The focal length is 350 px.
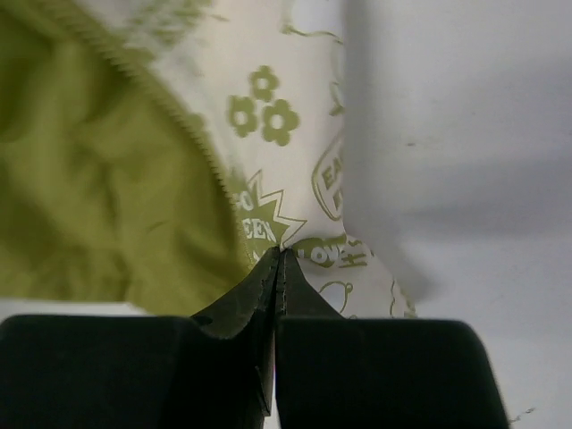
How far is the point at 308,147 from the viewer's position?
14.0 centimetres

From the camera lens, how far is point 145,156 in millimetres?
181

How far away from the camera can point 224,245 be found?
7.45 inches

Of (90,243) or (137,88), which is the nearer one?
(137,88)

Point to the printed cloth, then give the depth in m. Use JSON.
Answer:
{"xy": [295, 152], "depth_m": 0.142}

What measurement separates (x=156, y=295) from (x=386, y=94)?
0.165 m

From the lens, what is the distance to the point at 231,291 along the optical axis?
96 mm

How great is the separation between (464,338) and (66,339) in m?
0.037

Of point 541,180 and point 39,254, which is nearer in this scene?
point 541,180

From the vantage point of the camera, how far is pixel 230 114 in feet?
0.495

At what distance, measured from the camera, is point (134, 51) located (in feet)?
0.515

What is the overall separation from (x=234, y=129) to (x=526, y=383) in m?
0.209

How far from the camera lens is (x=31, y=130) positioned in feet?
0.613

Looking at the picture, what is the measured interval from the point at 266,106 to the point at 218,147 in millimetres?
32

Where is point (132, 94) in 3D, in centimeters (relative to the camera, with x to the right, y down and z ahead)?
(-7.9, -5.8, 17.2)

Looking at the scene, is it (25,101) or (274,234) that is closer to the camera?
(274,234)

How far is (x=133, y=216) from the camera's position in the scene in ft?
0.629

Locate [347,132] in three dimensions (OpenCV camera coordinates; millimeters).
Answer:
(25, -37, 164)
